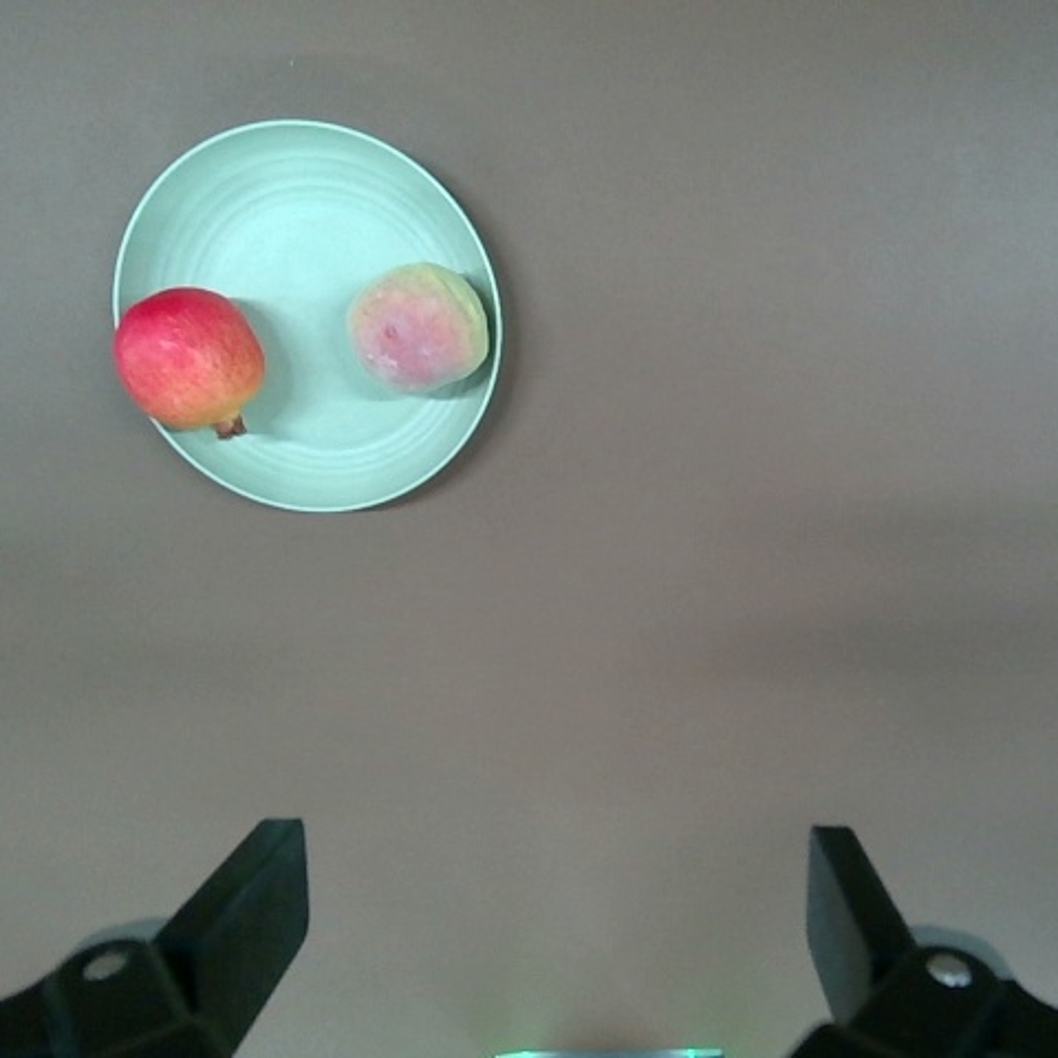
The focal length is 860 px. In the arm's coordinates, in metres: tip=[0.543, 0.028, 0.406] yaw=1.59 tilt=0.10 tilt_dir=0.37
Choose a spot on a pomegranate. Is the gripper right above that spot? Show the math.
Pomegranate: at (188, 353)
Going straight down, the gripper lands at: (577, 493)
Gap right in the picture ≈ -0.214 m
Gap up in the picture ≈ 0.093 m
Picture right, in the arm's axes = (cos(yaw), sin(yaw)) = (cos(1.59), sin(1.59)) = (-0.019, 1.000)
Picture up, in the arm's axes = (-sin(yaw), cos(yaw)) = (-1.000, -0.019)
Move = gap right × picture right + gap up × picture up = -0.214 × (-0.019, 1.000) + 0.093 × (-1.000, -0.019) = (-0.089, -0.216) m
New position = tip + move = (0.543, 0.028) + (-0.089, -0.216) = (0.454, -0.188) m
Distance to move = √((-0.089)² + (-0.216)²) = 0.234 m
Lined up (within 0.02 m)? 0.234 ≥ 0.02, so no
